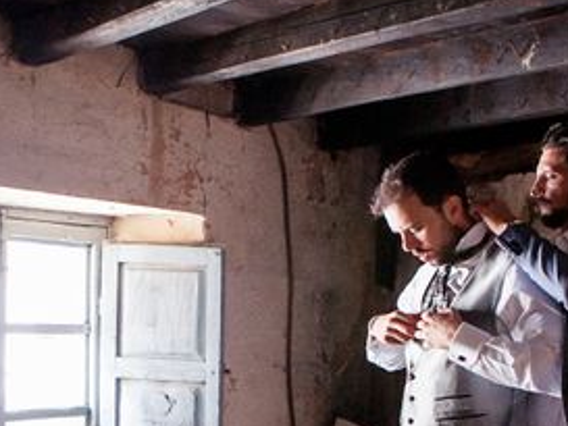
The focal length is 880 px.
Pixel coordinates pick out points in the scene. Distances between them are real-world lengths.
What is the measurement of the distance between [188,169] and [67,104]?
2.22 ft

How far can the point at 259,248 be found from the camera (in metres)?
4.18

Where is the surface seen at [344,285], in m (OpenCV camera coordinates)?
(0.31, 0.38, 4.63)

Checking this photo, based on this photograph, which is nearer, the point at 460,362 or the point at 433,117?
the point at 460,362

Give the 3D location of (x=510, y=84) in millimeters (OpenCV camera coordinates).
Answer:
(945, -534, 3932)

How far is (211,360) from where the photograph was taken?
383 cm

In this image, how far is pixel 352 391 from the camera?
15.1ft

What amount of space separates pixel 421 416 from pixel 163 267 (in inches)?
59.5

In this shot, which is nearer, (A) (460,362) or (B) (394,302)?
(A) (460,362)

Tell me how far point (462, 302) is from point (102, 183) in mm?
1493

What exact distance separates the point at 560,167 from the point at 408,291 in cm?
72

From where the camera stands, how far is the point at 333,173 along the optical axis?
463cm

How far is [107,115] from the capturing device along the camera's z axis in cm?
357

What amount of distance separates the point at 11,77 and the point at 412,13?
1.43 meters

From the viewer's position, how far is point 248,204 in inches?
164

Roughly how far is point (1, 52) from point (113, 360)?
1.44 meters

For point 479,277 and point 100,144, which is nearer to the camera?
point 479,277

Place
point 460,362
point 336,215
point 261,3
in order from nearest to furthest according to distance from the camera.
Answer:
1. point 460,362
2. point 261,3
3. point 336,215

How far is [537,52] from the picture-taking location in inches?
131

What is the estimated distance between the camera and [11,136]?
3.20 meters

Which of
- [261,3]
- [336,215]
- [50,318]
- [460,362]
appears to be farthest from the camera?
[336,215]

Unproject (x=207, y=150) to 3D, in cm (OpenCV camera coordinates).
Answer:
(-35, -28, 400)

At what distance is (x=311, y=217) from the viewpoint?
4.47m
